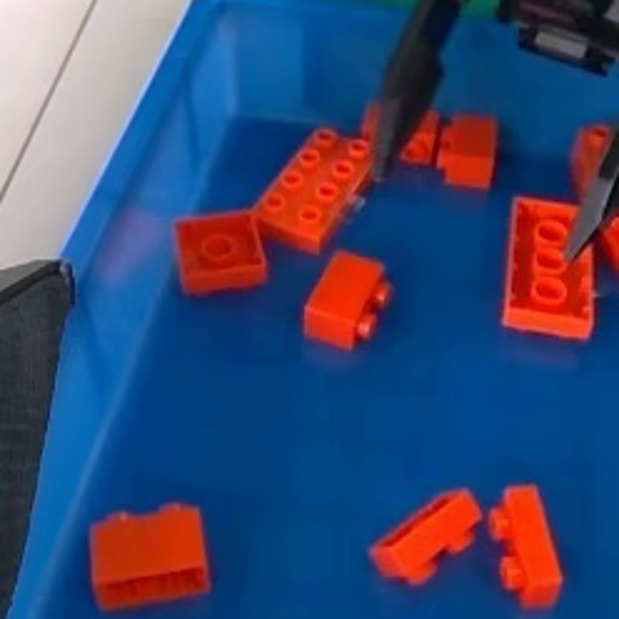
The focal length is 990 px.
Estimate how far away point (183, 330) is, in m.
0.328
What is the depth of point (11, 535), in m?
0.083
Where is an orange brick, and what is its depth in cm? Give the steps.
Pixel: (151, 560)
Opposite edges: (92, 565), (205, 546)
Size in pixels = √((205 − 92)² + (565 − 546)²) = 115 px
Physical size ≈ 2.9 cm
Distance = focal length × physical size / size in pixels = 990 × 2.9 / 115 = 25.0 cm
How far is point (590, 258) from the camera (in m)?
0.342
